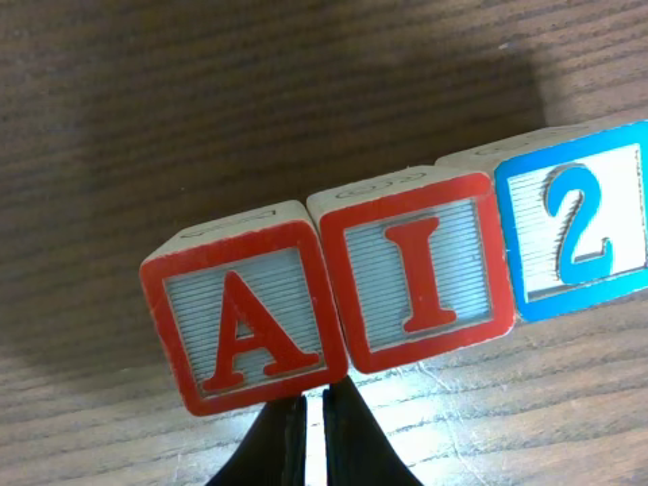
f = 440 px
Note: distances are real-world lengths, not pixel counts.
The straight-line distance between point (96,46) and point (496,220) is 8.6 centimetres.
The distance between the lens and point (96,46) is 8.9 centimetres.
The straight-line distance between point (455,388) and point (180,434) is 7.1 centimetres.
